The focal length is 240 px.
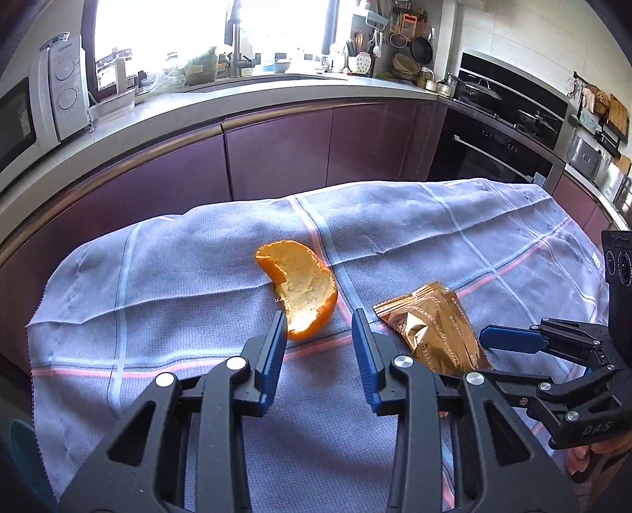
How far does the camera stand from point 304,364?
5.32 inches

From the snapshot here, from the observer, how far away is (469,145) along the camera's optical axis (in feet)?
3.776

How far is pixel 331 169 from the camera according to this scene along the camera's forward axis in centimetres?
74.7

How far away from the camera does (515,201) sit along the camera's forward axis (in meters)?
0.314

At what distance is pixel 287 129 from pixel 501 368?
585 mm

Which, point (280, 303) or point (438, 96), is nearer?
point (280, 303)

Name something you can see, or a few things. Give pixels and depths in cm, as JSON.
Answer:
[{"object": "checked cloth", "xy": [158, 276], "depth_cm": 15.0}, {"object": "orange peel", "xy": [302, 290], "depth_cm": 15.1}]

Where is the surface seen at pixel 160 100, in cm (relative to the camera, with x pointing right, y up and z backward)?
(-41.1, 40.1, -43.4)

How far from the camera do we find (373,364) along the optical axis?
0.081 metres

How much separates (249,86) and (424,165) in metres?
1.296

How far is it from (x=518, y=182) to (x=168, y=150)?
1662 mm

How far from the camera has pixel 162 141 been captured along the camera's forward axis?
318 mm

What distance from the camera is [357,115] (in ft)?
2.274

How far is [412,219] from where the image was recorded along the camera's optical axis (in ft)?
0.771

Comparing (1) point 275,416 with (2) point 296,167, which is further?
(2) point 296,167

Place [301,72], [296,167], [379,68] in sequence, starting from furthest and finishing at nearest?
1. [379,68]
2. [301,72]
3. [296,167]

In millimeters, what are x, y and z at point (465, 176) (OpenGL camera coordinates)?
(929, 492, -1286)

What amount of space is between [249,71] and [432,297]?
104.7 centimetres
